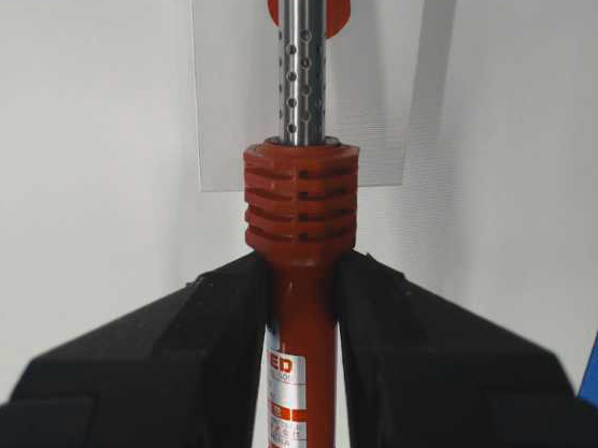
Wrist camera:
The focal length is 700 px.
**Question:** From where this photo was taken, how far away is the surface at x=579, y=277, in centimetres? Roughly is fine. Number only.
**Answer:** 26

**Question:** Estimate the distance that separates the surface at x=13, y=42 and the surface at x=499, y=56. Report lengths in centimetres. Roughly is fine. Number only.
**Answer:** 14

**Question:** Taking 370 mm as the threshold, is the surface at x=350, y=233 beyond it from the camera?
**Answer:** No

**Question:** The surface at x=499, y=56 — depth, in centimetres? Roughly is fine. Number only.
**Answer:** 21

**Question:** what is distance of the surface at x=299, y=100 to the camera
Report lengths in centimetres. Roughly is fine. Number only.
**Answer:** 14

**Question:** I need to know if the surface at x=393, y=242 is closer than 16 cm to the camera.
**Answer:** No

